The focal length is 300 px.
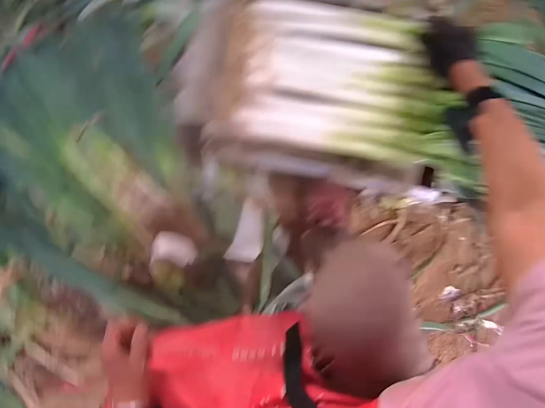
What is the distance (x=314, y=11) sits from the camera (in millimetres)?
400

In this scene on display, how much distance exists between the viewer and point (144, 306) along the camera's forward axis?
0.665 m

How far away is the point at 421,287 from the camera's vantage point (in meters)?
0.706

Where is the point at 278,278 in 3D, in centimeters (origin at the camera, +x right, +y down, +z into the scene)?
(1.4, 16.9, 65.7)

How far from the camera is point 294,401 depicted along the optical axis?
294 mm

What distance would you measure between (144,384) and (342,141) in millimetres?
468

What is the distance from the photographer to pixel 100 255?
63.8 cm

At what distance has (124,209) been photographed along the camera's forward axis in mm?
601

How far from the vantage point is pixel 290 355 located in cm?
40.0

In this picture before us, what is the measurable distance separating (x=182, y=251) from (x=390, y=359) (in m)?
0.463

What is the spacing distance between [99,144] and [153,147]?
14.2cm

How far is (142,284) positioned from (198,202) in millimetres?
250

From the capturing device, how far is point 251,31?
41.3 centimetres

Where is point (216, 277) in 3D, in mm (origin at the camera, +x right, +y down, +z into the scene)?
(-128, 169, 651)

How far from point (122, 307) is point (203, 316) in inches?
9.46

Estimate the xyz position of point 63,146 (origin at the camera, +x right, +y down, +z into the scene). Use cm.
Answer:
(-50.8, -13.8, 57.5)

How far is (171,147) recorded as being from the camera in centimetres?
65.4
